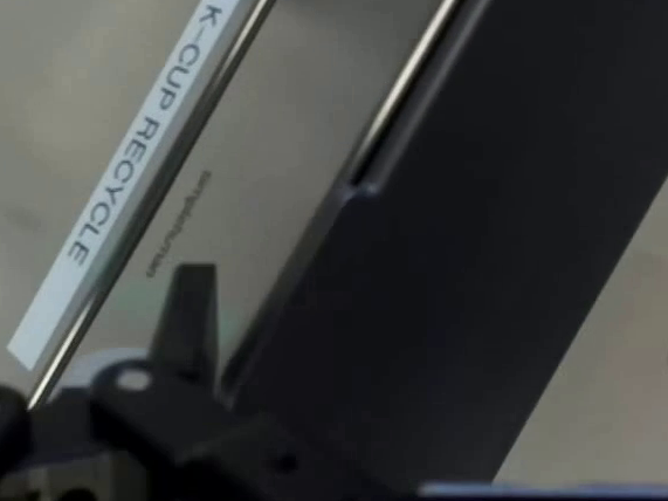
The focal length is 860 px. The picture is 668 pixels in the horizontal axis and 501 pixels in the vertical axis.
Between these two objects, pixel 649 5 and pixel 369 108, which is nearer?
pixel 369 108

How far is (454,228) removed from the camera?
0.640ft

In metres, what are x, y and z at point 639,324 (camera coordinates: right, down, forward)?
(0.161, 0.039, 0.467)

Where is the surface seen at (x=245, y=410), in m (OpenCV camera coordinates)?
(-0.018, 0.032, 0.171)

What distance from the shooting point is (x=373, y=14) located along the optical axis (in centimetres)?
17.7

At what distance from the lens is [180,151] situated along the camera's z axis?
0.649 ft

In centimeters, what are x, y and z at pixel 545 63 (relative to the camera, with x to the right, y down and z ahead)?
(4.7, -4.1, 19.1)

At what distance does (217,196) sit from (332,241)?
1.32 inches

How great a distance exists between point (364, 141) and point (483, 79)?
0.029m

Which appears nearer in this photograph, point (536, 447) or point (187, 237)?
point (187, 237)

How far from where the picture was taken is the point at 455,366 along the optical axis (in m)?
0.224

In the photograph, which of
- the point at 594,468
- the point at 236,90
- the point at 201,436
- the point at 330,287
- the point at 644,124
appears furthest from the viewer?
the point at 594,468

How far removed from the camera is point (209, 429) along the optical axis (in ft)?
0.330

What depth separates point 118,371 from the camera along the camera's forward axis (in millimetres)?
115

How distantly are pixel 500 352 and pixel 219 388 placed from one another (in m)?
0.097

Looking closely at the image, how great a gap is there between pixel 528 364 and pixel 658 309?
235 mm

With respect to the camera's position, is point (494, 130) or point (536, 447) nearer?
point (494, 130)

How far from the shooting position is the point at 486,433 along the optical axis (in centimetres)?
25.5

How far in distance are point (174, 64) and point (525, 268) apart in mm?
104

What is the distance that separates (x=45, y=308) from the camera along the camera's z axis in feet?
0.672

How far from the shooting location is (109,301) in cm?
19.4

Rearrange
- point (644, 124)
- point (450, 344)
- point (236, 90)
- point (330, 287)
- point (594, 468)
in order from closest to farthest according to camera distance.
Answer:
point (330, 287), point (236, 90), point (450, 344), point (644, 124), point (594, 468)

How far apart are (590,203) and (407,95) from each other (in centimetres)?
8.8
